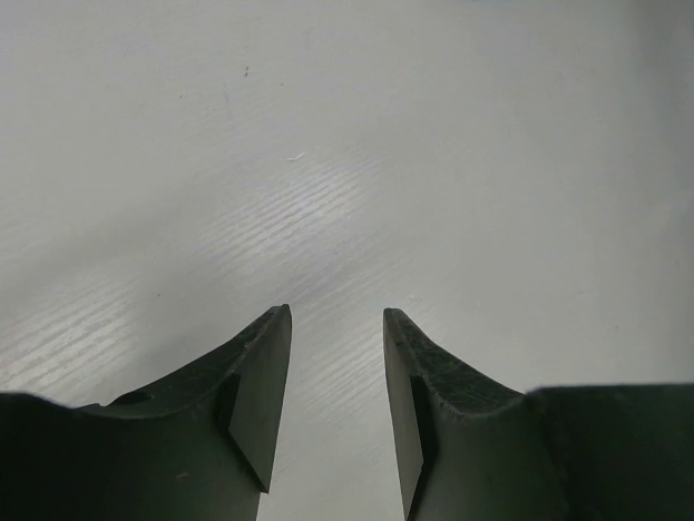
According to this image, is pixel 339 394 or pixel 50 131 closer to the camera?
pixel 50 131

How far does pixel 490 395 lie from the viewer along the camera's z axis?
0.072 m

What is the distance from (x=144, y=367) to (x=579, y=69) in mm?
350

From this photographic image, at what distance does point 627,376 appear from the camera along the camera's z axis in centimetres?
31.5

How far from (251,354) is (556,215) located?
0.265 metres

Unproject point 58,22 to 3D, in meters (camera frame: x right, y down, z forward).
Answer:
(-0.127, -0.104, 0.191)

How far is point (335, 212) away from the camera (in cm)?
23.3

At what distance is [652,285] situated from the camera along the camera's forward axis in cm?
33.3

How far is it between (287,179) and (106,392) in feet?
0.425

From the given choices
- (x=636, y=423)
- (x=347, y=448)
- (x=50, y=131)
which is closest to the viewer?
(x=636, y=423)

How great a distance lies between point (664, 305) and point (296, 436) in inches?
12.14

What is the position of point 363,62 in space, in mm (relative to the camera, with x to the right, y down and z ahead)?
(9, -113, 247)

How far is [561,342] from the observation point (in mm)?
291

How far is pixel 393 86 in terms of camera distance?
0.833 feet

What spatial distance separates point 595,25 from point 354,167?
9.77 inches

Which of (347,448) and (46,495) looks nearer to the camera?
(46,495)

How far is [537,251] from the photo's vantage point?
0.288 metres

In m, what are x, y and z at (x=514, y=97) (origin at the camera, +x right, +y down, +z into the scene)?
(0.113, -0.110, 0.291)

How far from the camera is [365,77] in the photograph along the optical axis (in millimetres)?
247

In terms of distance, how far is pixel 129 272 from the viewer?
0.193 m

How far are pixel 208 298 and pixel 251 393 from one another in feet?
0.399

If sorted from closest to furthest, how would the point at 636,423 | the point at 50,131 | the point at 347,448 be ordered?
1. the point at 636,423
2. the point at 50,131
3. the point at 347,448

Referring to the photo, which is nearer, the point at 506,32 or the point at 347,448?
the point at 347,448
